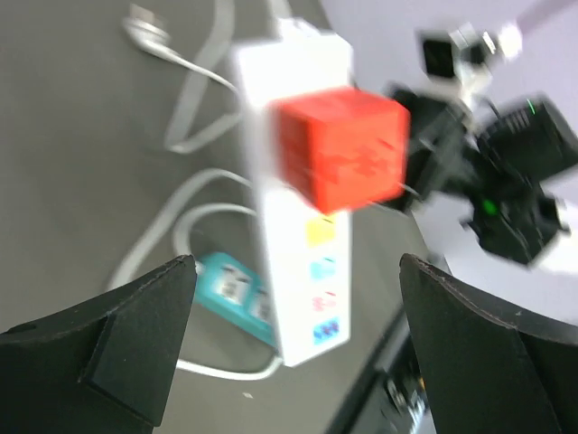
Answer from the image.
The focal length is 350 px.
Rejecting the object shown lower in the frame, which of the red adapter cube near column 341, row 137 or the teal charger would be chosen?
the red adapter cube
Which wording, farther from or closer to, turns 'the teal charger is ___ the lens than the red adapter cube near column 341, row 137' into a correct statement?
farther from
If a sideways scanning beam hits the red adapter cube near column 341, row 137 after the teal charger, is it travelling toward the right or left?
right
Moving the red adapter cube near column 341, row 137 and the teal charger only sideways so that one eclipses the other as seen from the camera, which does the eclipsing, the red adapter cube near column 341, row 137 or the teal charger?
the red adapter cube
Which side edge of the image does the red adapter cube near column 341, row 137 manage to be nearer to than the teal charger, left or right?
right
